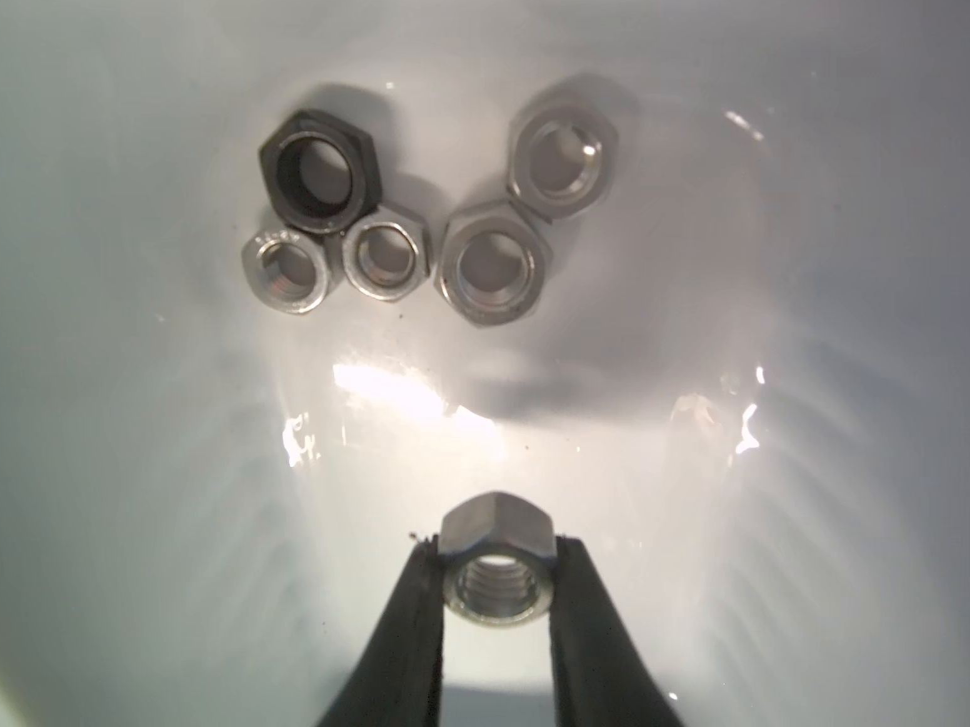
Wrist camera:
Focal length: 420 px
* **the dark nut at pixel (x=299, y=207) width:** 22 mm
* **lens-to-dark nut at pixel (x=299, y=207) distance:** 85 mm
